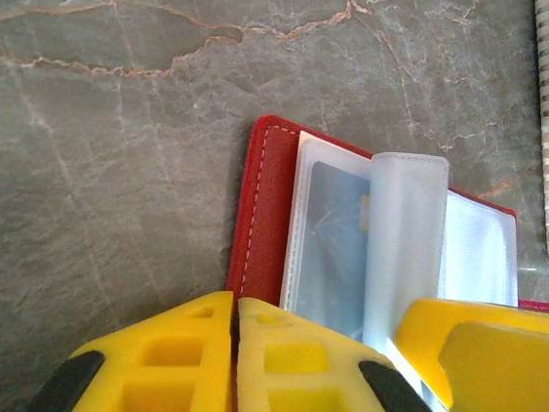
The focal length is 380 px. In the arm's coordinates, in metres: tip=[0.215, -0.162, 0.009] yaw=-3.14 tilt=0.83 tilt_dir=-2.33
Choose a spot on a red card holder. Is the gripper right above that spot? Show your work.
Red card holder: pixel (262, 207)
Spot straight below the gripper: (227, 317)
Gap right in the image ≈ 0.008 m
Gap up in the image ≈ 0.028 m
Image right, in the arm's axes = (cos(yaw), sin(yaw)) = (cos(-3.14), sin(-3.14)) = (-1.000, -0.002)
Image up, in the arm's axes = (-sin(yaw), cos(yaw)) = (0.002, -1.000)
Move = gap right * image right + gap up * image up = 0.008 * (-1.000, -0.002) + 0.028 * (0.002, -1.000) = (-0.008, -0.028) m
New position = tip + move = (0.215, -0.162) + (-0.008, -0.028) = (0.207, -0.190) m
Distance to move = sqrt((-0.008)^2 + (-0.028)^2) = 0.029 m
Lined up (within 0.02 m)? 0.029 >= 0.02, so no
